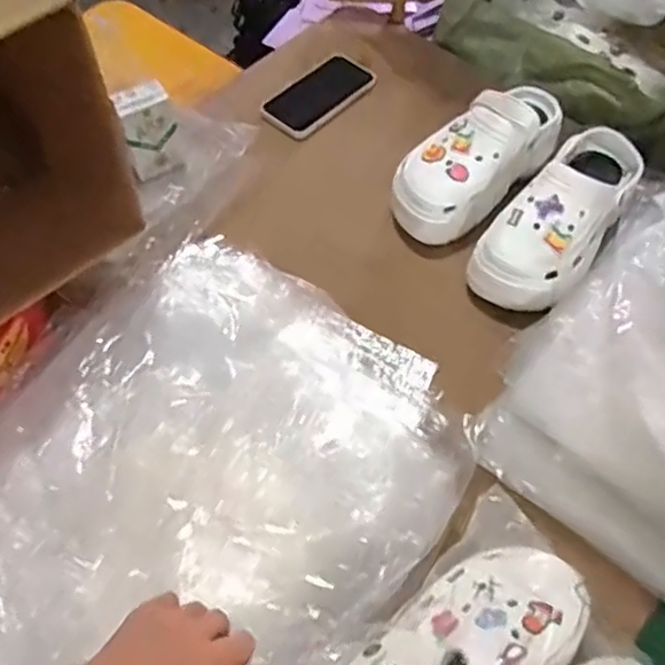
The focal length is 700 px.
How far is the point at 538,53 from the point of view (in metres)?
1.023

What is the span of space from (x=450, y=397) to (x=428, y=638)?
305mm

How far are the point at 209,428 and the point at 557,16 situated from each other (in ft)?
2.624

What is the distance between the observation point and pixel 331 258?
2.761 ft

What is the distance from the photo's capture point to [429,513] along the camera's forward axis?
606mm

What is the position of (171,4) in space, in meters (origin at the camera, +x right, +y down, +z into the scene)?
(-0.509, -1.038, 2.209)

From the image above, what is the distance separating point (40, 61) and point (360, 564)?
449 mm

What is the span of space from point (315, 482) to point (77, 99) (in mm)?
361

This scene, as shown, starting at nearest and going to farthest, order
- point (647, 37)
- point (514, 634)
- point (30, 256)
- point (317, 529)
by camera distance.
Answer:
point (514, 634) < point (317, 529) < point (30, 256) < point (647, 37)

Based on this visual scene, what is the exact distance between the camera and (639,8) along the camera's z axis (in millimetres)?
936

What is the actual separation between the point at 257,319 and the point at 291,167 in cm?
25.8

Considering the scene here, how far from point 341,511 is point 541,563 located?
166 mm

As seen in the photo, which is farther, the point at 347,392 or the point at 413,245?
the point at 413,245

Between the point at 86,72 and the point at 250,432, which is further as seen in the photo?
the point at 250,432

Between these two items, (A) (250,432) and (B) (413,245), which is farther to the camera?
(B) (413,245)

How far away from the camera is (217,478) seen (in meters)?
0.583

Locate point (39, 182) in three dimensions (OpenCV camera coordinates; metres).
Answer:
(-0.277, -0.141, 0.665)

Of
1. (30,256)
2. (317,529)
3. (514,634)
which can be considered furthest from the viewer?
(30,256)

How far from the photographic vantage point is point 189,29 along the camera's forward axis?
2292mm

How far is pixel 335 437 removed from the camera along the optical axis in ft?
1.937

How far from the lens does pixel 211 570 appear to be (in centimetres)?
56.6

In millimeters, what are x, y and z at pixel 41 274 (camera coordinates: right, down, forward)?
(-272, -54, 658)

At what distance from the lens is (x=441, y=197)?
78.4 centimetres
